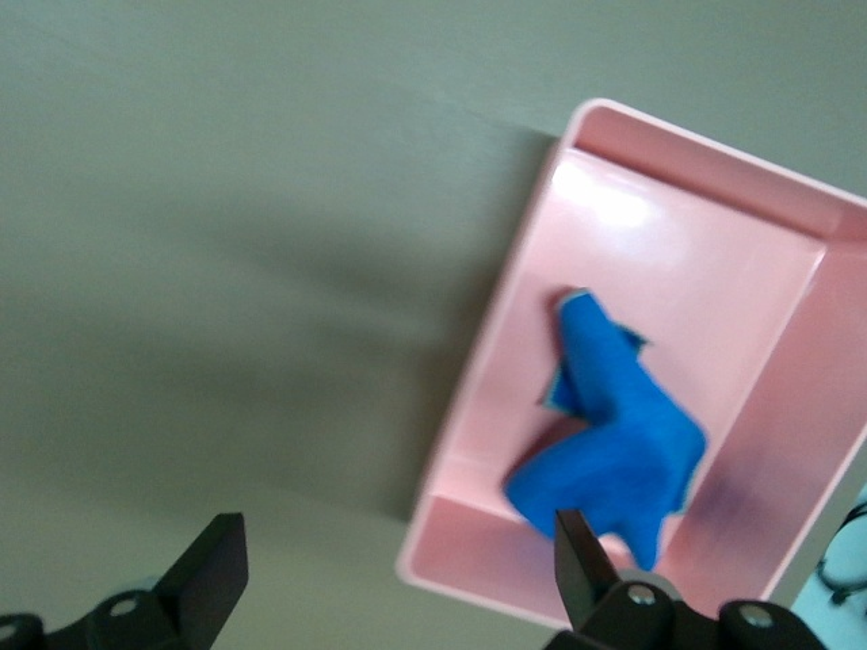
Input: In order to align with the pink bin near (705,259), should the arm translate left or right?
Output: Right!
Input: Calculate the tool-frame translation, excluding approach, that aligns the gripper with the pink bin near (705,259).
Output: You'd move 21.5 cm to the right and 8.4 cm up.
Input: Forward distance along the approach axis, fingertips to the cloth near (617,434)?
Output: The cloth near (617,434): 17.9 cm.
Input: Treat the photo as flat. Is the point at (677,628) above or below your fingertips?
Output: The point at (677,628) appears below the fingertips in the photo.
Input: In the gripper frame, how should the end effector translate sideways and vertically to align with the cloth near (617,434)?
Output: To line the gripper up with the cloth near (617,434) in its own frame, it should move 13.2 cm to the right and 3.2 cm down.
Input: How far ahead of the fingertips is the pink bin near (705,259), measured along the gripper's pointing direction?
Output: 23.8 cm forward.
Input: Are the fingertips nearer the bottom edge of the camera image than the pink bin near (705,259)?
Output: Yes.
